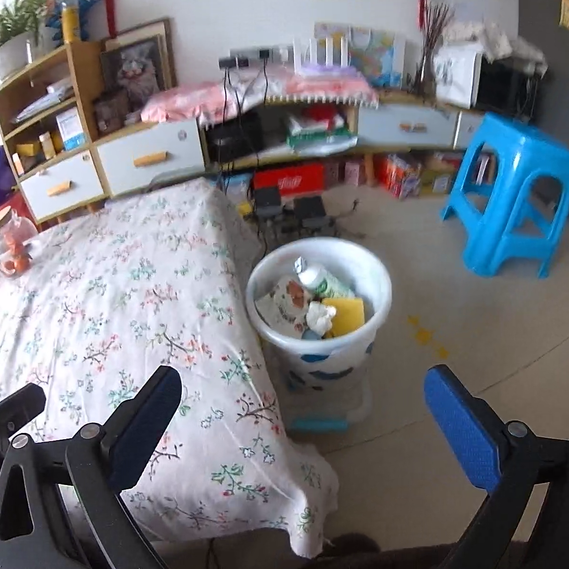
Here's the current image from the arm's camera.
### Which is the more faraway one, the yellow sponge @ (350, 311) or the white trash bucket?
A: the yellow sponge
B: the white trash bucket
A

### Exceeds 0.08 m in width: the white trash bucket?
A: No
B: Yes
B

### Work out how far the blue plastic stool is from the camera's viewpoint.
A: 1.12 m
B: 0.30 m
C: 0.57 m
C

